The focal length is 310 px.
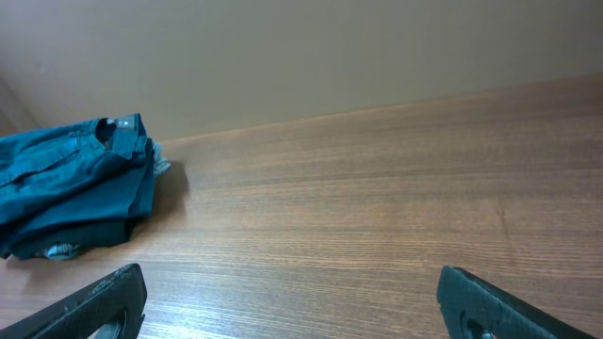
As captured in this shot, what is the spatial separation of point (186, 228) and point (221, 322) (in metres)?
0.183

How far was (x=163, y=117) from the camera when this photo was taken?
0.746 m

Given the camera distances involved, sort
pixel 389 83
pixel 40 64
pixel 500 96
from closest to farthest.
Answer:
pixel 500 96, pixel 389 83, pixel 40 64

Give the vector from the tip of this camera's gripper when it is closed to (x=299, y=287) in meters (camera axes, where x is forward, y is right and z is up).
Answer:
(0.207, 0.001, -0.083)

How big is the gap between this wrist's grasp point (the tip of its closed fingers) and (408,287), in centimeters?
21.2

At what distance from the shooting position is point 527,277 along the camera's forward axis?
0.813ft

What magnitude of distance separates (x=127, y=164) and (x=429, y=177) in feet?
1.452

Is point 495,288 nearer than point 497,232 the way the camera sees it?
Yes

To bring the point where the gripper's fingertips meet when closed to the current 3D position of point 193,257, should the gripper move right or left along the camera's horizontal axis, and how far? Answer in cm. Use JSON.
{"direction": "left", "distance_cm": 13.2}

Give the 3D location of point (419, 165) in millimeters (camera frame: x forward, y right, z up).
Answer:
(410, 163, 5)

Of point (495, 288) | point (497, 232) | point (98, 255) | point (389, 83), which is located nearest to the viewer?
point (495, 288)

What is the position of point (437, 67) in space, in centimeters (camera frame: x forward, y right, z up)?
(53.0, 24.3, 17.7)

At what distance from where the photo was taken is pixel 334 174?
44.7 cm

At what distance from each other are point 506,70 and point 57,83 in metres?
0.994

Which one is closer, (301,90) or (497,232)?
(497,232)

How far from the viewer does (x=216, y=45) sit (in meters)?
0.605

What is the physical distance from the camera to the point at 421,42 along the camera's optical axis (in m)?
0.514

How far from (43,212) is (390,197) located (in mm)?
472

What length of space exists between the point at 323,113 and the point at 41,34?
66.4 cm

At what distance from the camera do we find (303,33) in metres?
0.550

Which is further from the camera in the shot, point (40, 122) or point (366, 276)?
point (40, 122)

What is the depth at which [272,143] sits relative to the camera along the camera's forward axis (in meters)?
0.592

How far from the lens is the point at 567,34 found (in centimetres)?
45.9

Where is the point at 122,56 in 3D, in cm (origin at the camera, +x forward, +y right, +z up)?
(67.1, -38.9, 24.8)

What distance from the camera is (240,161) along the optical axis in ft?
1.864

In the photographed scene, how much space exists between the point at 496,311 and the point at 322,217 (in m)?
0.308

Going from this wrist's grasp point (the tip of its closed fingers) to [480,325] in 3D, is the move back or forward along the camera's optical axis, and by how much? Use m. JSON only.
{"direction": "back", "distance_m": 0.019}
